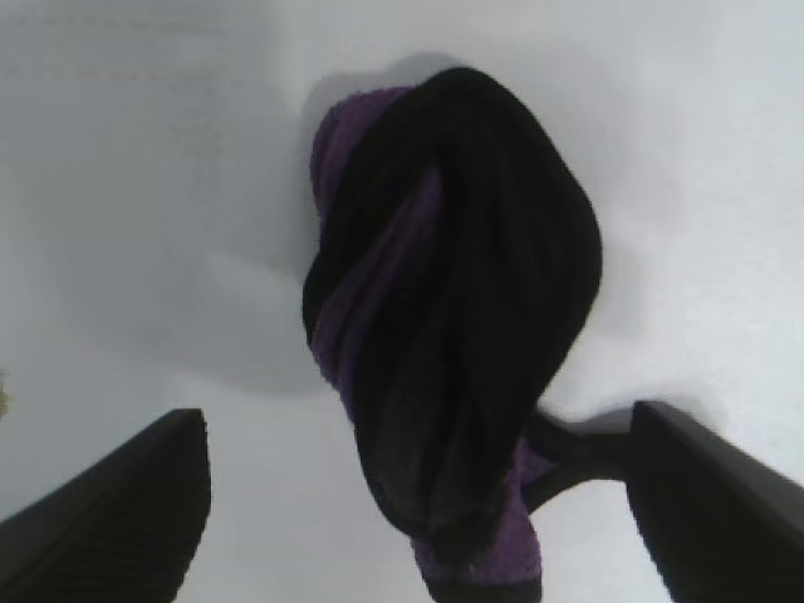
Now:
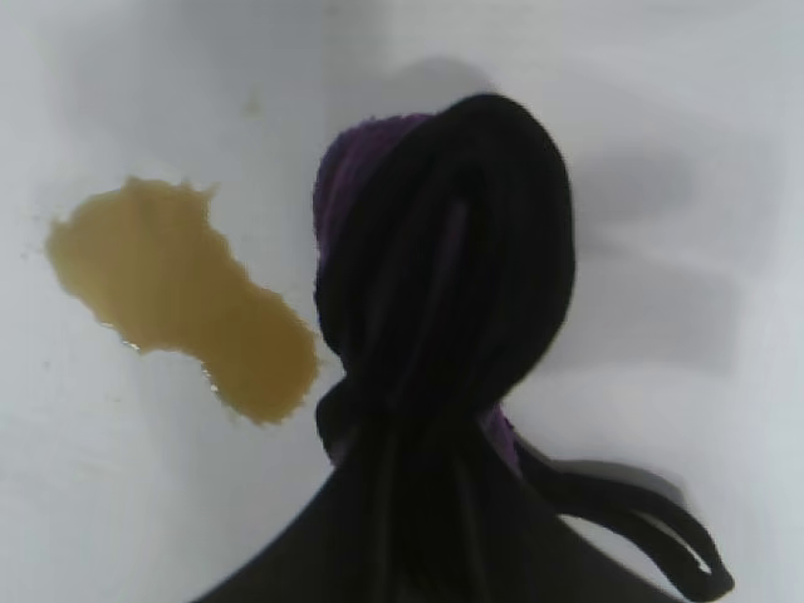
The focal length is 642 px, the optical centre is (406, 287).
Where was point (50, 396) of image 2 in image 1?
out of view
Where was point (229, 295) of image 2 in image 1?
out of view
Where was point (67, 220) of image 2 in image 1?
out of view
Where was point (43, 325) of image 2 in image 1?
out of view
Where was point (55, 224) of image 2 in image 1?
out of view
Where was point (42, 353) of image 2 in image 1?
out of view
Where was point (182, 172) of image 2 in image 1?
out of view
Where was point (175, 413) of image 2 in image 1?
out of view
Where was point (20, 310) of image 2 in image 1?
out of view
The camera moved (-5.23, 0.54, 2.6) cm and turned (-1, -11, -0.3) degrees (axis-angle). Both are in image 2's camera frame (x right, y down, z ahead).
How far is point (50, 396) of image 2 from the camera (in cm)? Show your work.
Same point in image 1: out of view, so can't triangulate
Depth by eye ≈ 22.5 cm
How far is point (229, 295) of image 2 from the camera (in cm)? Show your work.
Same point in image 1: out of view, so can't triangulate
Depth by eye ≈ 19.1 cm
